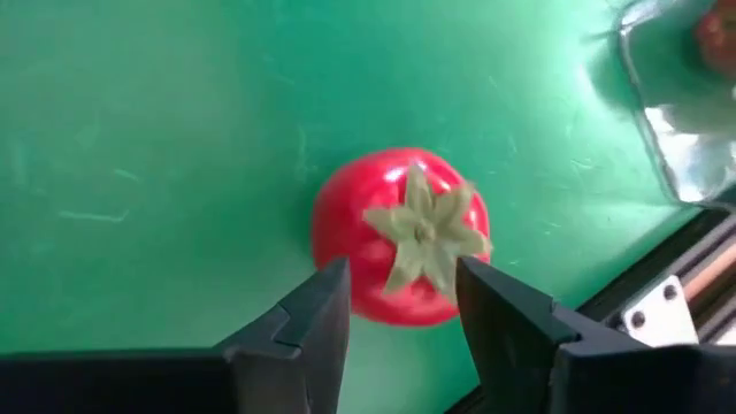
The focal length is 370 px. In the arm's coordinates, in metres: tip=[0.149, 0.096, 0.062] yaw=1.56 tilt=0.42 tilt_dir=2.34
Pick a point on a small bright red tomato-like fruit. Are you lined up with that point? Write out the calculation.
Small bright red tomato-like fruit: pixel (399, 219)
Spot straight below the gripper: (390, 256)
Error right in the picture ≈ 0.004 m
Error up in the picture ≈ 0.013 m
Picture right, in the arm's axes = (cos(yaw), sin(yaw)) = (cos(1.56), sin(1.56)) = (0.011, 1.000)
Picture up, in the arm's axes = (-sin(yaw), cos(yaw)) = (-1.000, 0.011)
Move = error right × picture right + error up × picture up = 0.004 × (0.011, 1.000) + 0.013 × (-1.000, 0.011) = (-0.013, 0.004) m
Goal = tip + move = (0.149, 0.096) + (-0.013, 0.004) = (0.136, 0.100) m
Length of the move = √((-0.013)² + 0.004²) = 0.014 m
Lined up (within 0.02 m)? 0.014 < 0.02, so yes
